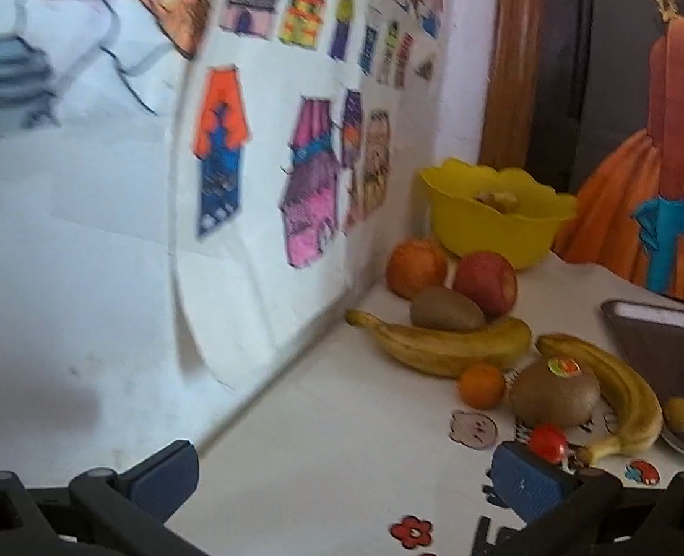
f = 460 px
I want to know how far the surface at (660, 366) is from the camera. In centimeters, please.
Roughly 38.7 cm from the viewpoint.
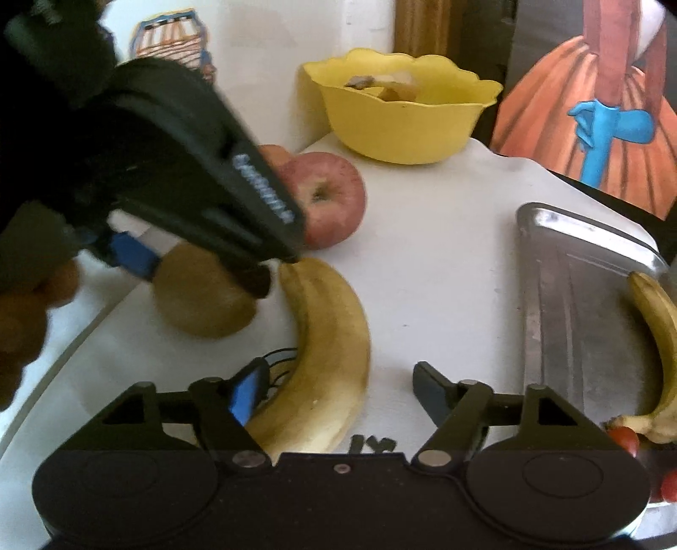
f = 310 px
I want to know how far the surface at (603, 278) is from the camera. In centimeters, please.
Roughly 21.9 cm from the viewpoint.
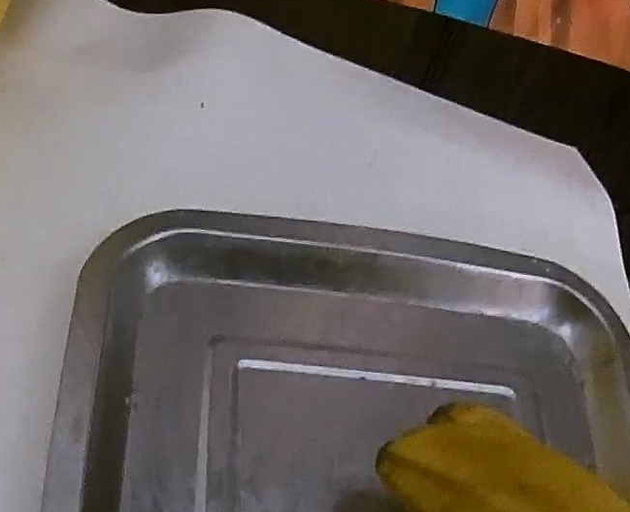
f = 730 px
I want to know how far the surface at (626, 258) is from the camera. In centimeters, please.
Roughly 106.7 cm from the viewpoint.
